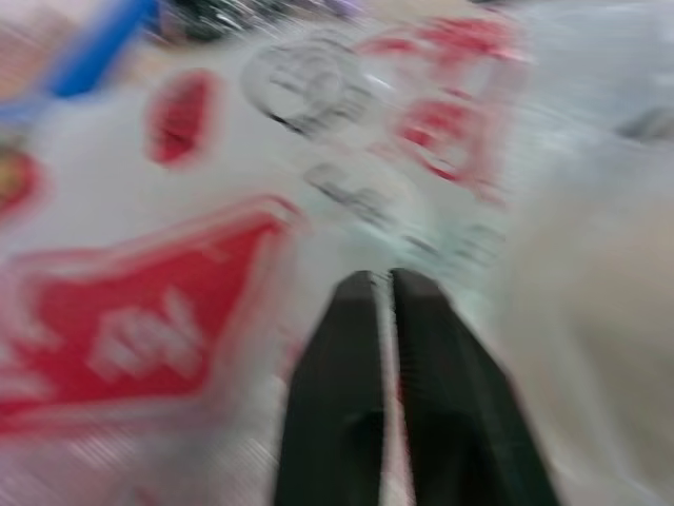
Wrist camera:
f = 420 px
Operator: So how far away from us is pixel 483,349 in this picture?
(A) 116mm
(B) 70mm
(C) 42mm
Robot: B
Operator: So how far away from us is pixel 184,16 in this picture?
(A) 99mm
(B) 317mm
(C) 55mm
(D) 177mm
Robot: B
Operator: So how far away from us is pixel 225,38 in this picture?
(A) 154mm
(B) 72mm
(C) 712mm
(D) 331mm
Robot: D
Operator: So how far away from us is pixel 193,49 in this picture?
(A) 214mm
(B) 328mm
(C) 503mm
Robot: B
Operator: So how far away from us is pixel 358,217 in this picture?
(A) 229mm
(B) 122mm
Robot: B
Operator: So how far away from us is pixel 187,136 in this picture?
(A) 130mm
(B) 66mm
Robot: A
